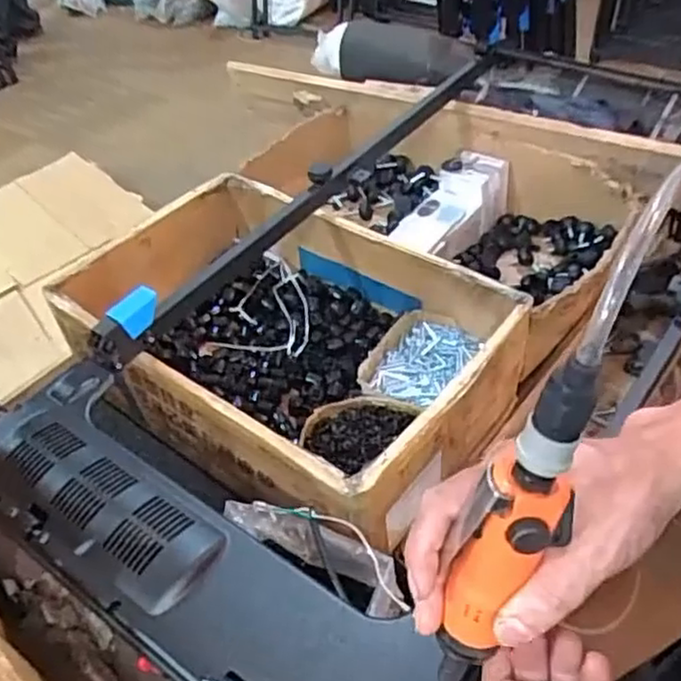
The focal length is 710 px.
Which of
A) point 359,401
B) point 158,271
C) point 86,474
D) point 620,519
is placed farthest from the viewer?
point 158,271

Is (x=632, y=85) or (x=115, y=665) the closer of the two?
(x=115, y=665)

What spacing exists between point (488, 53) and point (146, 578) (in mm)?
1010

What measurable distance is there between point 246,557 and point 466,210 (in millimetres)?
727

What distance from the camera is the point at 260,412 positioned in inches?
36.81

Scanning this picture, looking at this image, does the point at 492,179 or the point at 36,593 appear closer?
the point at 36,593

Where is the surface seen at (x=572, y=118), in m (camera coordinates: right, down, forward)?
(0.359, -0.343, 1.113)

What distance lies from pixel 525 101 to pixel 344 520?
823 mm

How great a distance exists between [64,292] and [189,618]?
52.0 cm

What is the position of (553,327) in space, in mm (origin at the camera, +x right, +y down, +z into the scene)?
(275, -17, 924)

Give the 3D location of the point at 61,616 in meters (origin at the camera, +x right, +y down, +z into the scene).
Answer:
(-0.229, 0.227, 0.579)

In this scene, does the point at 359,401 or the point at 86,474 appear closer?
the point at 86,474

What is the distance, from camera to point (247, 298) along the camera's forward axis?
1087 millimetres

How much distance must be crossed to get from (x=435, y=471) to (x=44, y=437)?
15.39 inches

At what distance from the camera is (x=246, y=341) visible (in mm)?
1029

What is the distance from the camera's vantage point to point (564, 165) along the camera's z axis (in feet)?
3.59

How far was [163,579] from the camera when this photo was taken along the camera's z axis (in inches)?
21.65

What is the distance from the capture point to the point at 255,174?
4.009ft

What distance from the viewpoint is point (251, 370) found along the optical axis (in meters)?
0.99

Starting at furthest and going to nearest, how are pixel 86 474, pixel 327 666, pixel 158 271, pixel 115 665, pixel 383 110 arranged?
pixel 383 110, pixel 158 271, pixel 86 474, pixel 115 665, pixel 327 666

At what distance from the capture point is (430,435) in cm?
72.5

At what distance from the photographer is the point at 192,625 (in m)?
0.52

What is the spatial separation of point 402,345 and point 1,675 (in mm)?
604
